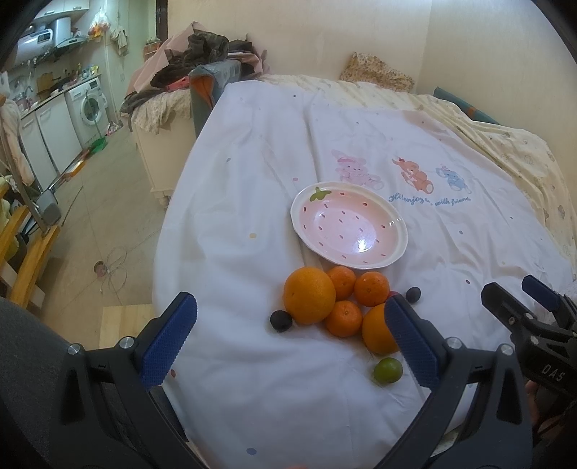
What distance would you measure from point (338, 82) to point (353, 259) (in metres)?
1.16

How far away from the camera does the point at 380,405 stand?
0.17 m

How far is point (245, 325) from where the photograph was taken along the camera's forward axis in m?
0.22

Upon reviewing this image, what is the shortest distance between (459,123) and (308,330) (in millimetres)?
1226

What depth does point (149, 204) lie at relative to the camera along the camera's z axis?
41.12 inches

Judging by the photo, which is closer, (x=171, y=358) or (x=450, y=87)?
(x=171, y=358)

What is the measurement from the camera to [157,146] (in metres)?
0.76

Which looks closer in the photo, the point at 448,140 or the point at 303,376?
the point at 303,376

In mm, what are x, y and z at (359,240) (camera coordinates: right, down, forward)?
(113, 15, 350)

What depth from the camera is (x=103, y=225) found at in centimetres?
93.4

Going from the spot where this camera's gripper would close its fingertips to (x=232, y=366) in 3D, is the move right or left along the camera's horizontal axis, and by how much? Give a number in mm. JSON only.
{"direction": "left", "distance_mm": 58}

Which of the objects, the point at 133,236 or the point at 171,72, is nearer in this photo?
the point at 171,72

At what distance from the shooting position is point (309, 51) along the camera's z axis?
1.24 m

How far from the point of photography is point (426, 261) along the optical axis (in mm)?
319

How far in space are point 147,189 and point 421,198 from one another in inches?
52.91

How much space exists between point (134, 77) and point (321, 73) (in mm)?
1318

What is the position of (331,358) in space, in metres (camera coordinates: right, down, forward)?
(0.045, 0.135, 0.207)

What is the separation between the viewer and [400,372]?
0.582 ft

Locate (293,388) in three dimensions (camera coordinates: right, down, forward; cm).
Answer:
(0.4, 15.5, 18.0)

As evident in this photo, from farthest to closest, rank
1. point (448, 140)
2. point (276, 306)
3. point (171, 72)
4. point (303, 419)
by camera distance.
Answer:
1. point (448, 140)
2. point (171, 72)
3. point (276, 306)
4. point (303, 419)

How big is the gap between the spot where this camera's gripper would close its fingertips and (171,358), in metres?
0.08

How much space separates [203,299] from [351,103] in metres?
1.00

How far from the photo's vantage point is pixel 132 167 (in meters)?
1.28

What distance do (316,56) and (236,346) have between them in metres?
1.81

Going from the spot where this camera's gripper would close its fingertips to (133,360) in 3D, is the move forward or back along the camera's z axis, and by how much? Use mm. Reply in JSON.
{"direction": "back", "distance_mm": 75}

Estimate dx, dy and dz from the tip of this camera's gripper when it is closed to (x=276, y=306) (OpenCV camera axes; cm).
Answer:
(-1.6, 5.2, 11.9)

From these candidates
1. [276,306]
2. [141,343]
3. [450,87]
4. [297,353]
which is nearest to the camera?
[141,343]
